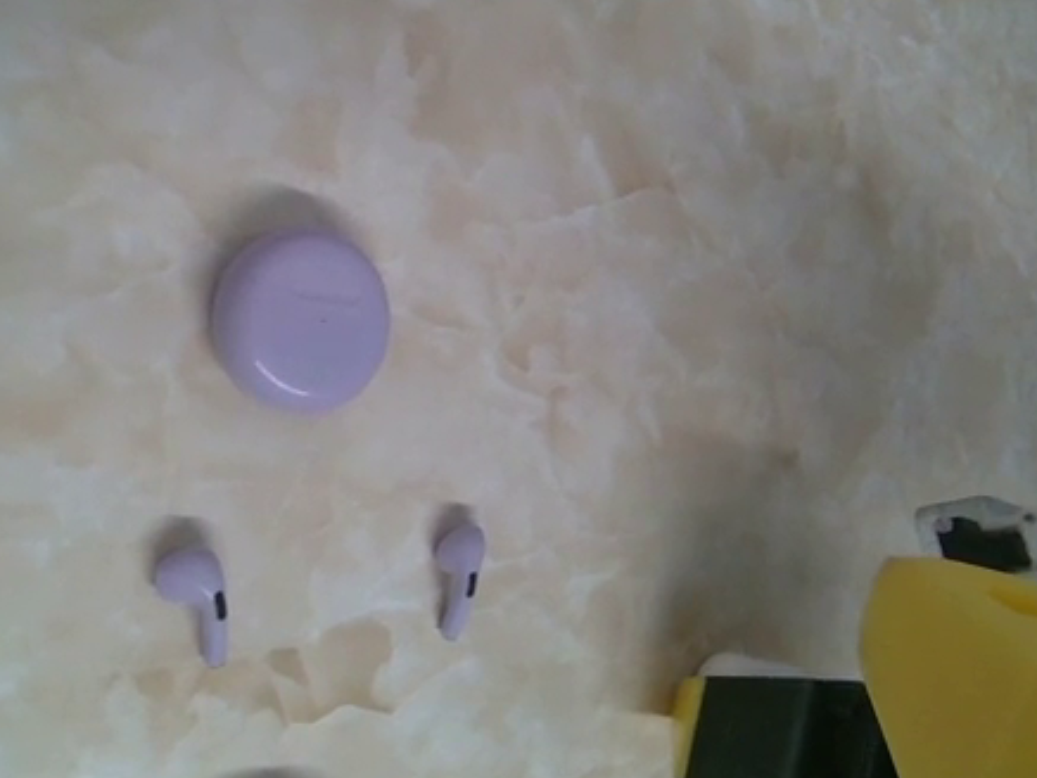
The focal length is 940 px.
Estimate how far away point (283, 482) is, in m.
0.26
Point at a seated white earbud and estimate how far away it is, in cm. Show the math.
Position in the image: (463, 546)
Opposite edges: (460, 525), (460, 632)
Size in pixels = 632 - 525 = 107 px
Physical size ≈ 3.2 cm
Distance from the camera = focal length · physical size / size in pixels = 940 · 3.2 / 107 = 28.1 cm
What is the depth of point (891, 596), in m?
0.09
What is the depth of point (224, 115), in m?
0.25
